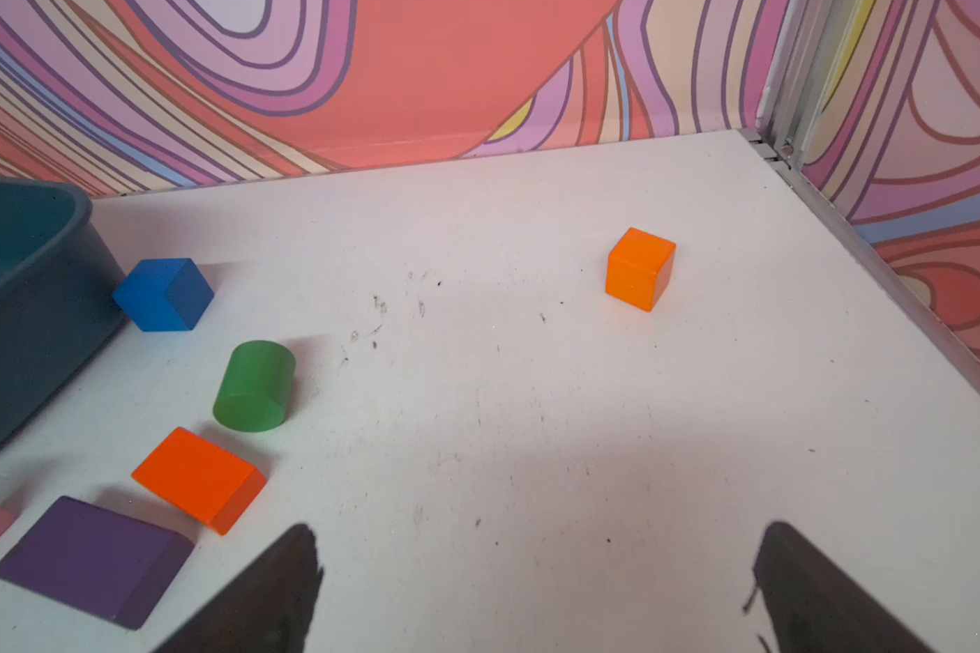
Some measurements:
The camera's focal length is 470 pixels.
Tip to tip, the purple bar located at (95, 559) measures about 0.064 metres.
